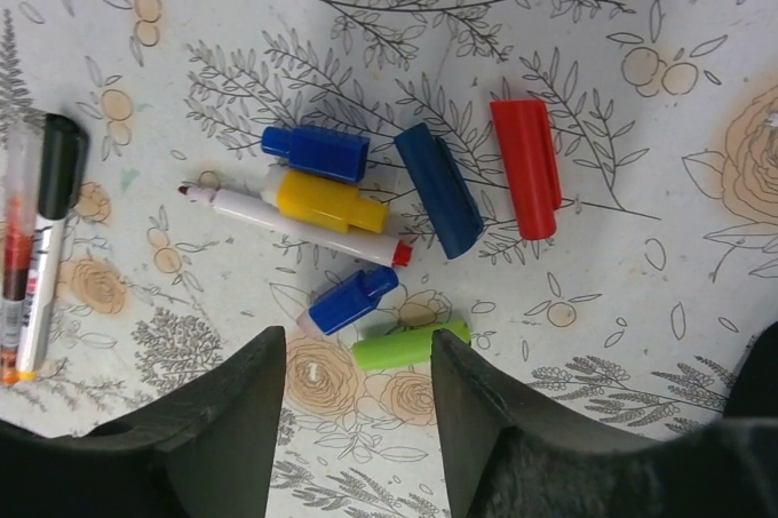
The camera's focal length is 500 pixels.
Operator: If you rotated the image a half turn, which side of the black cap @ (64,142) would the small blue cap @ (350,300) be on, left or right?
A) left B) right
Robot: A) left
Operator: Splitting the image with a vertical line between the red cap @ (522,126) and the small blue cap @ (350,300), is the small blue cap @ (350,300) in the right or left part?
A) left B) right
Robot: A) left
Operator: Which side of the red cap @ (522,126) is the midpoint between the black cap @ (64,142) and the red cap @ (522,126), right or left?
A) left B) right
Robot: A) left
